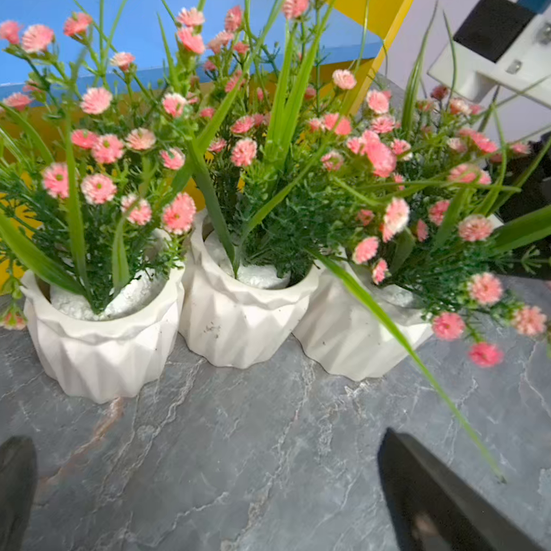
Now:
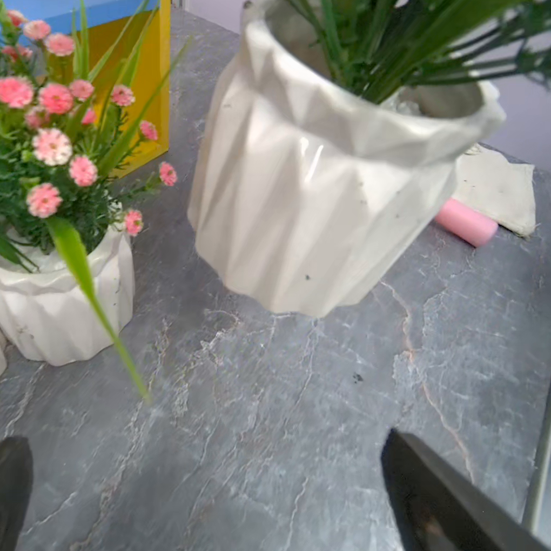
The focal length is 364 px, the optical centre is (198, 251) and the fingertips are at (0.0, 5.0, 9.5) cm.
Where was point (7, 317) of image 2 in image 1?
[205, 313]
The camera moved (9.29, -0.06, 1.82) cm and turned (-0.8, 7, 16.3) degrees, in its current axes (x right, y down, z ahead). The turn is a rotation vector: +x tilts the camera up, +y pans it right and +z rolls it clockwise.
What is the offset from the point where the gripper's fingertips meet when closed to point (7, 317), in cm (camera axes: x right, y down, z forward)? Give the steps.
In image 1: (205, 313)
Lens distortion: small
Corrected for the turn = (205, 313) rotated by (0.8, -7, -16.3) degrees = (177, 310)
Parallax in x = 177 − 7 = 170 px
Pixels from centre = 177 − 198 = -21 px
Depth = (focal length × move right − pixels from centre × move ahead) ÷ parallax = (364 × 9.29 − (-21) × 1.82) ÷ 170 = (3381.56 − (-38.22)) ÷ 170 = 3419.78 ÷ 170 = 20.1 cm
Right of the camera ≈ -10.6 cm
Down from the camera ≈ 3.4 cm
Offset = (right, down, depth) − fingertips = (-10.6, 3.4, 20.1) − (0.0, 5.0, 9.5) = (-10.6, -1.6, 10.6) cm
Between the fingers? no
